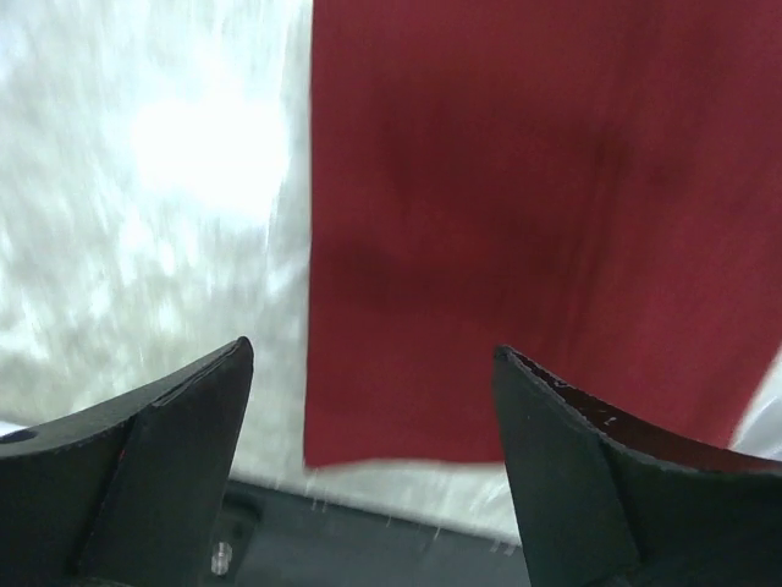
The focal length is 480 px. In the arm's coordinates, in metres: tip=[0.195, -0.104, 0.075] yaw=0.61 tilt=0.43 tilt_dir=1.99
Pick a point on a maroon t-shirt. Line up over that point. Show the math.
Maroon t-shirt: pixel (527, 220)
Where the gripper would land: (364, 266)
Offset right in the picture ≈ 0.068 m
Offset up in the picture ≈ 0.022 m
Picture right, in the arm's axes = (cos(yaw), sin(yaw)) = (cos(0.61), sin(0.61)) = (0.820, 0.573)
Picture up, in the arm's axes = (-sin(yaw), cos(yaw)) = (-0.573, 0.820)
Move = offset right * picture right + offset up * picture up = 0.068 * (0.820, 0.573) + 0.022 * (-0.573, 0.820) = (0.043, 0.057) m
New position = tip + move = (0.195, -0.104) + (0.043, 0.057) = (0.238, -0.047) m
Length of the move = sqrt(0.043^2 + 0.057^2) = 0.071 m
Lined up before the move (within 0.02 m)? 0.071 >= 0.02, so no
